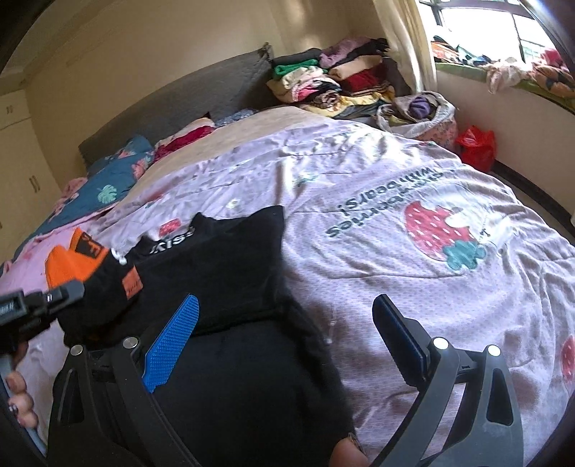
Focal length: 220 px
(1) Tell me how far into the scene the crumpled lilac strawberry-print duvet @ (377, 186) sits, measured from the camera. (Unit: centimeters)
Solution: about 30.0 centimeters
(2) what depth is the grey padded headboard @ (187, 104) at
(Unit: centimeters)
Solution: about 156.1 centimeters
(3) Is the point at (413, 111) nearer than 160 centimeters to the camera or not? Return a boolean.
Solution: true
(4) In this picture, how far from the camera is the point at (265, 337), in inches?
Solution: about 6.7 inches
